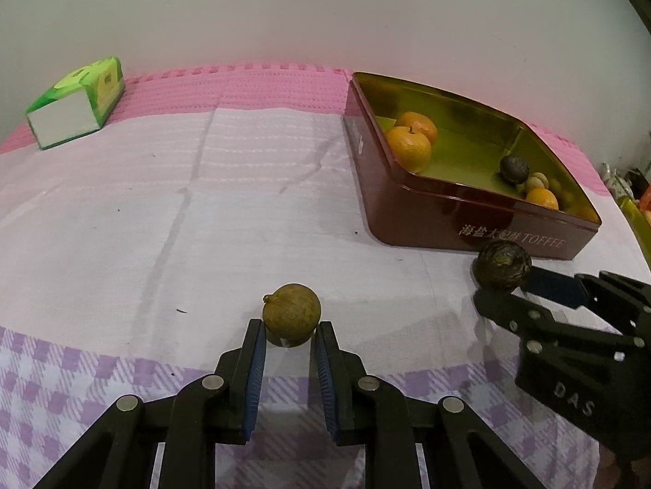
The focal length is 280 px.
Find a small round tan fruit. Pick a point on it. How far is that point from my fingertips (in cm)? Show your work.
Where the fingertips would meet: at (287, 328), depth: about 13.1 cm
Small round tan fruit: at (291, 314), depth: about 11.5 cm
Forward = object depth - fingertip depth = 11.5 - 13.1 = -1.6 cm
Right of the fingertips: about 0.2 cm
Down from the fingertips: about -1.0 cm
Total distance = sqrt(forward^2 + right^2 + down^2) = sqrt((-1.6)^2 + 0.2^2 + (-1.0)^2) = 1.9 cm
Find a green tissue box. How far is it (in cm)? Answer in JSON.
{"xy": [76, 106], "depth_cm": 21.6}
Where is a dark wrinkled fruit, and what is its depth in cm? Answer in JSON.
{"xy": [513, 167], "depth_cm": 21.0}
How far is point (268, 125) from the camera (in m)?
0.24
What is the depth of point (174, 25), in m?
0.29
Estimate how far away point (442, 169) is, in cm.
22.0
